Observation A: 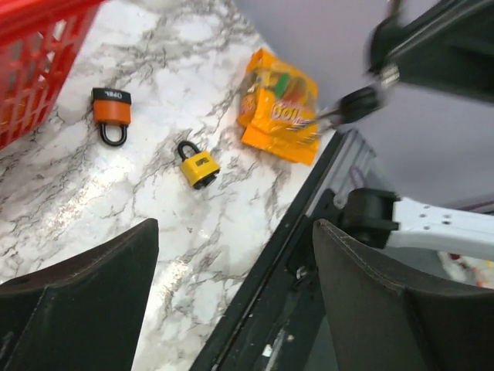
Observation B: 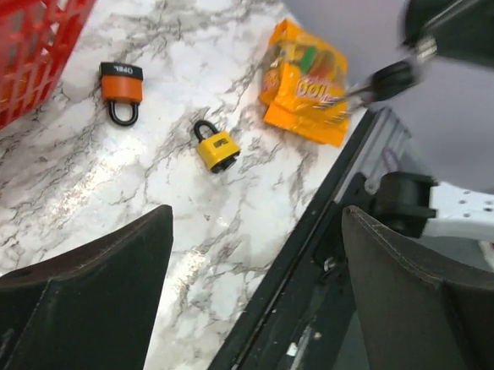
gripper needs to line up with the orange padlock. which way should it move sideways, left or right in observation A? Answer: Left.
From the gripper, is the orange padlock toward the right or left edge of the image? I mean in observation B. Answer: Left.
